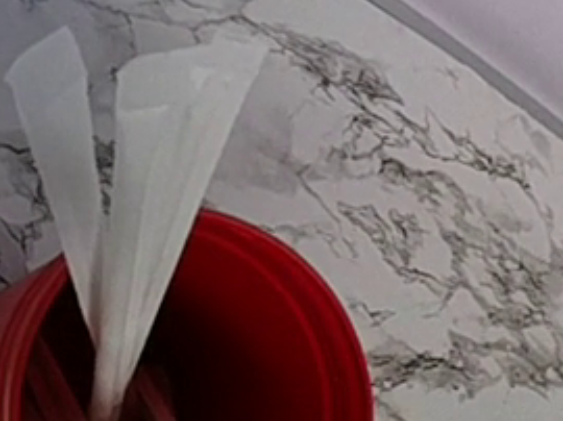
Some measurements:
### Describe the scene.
A round red container, open at the top, sits on a pale marbled surface at the lower left. Whitish, slightly see-through strips stick up out of it and fan apart. A grey edge crosses the top right corner.

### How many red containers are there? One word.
One

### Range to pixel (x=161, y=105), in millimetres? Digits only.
116

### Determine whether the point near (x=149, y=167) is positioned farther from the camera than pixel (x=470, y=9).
no

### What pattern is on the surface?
It has a marble pattern with dark, irregular veins on a pale background.

